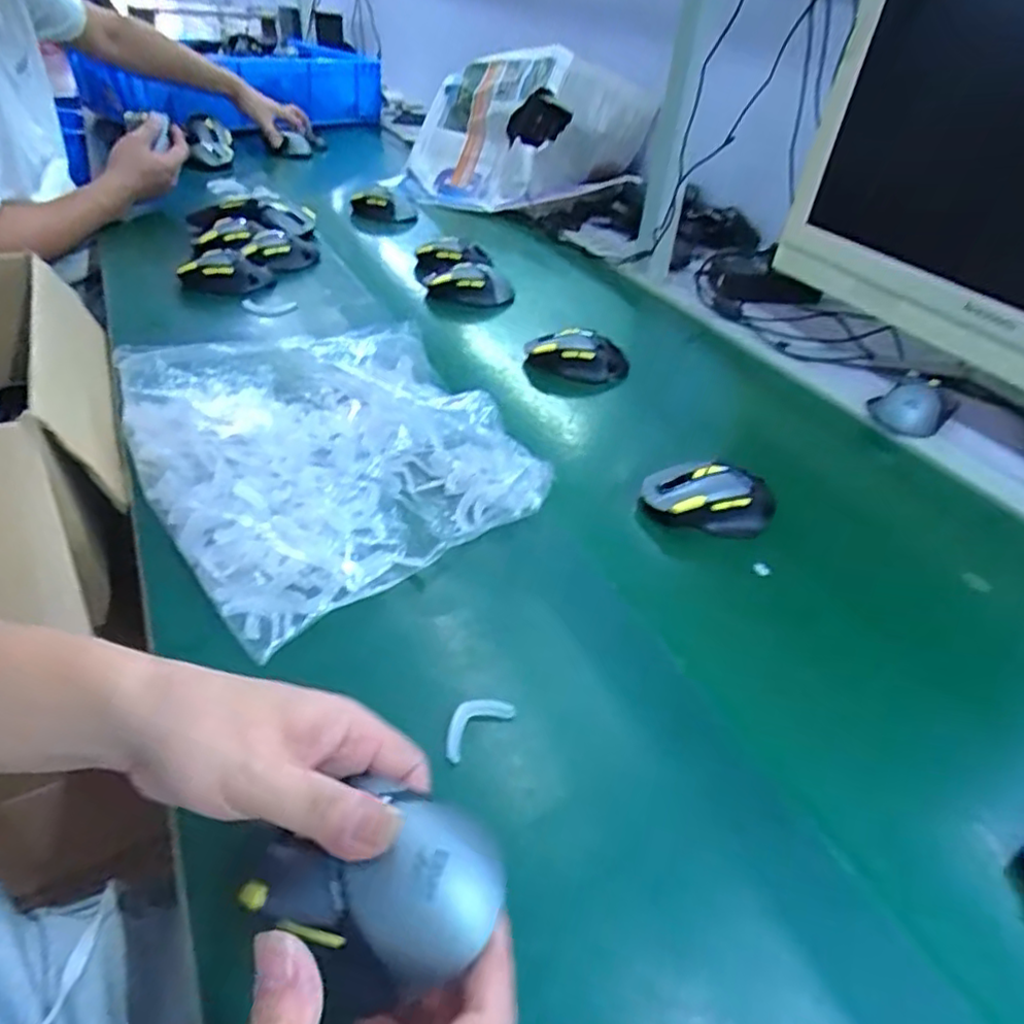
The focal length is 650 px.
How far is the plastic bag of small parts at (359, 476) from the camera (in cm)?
55.5
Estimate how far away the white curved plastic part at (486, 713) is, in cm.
38.1
